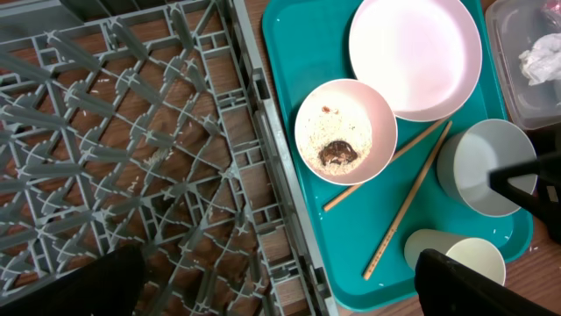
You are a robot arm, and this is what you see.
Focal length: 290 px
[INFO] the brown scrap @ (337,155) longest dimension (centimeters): 4.4
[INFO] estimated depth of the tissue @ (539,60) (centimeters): 39.4
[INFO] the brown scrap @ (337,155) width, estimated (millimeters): 28
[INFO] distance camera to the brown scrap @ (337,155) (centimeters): 34.0
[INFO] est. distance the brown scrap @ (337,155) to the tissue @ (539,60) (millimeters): 327
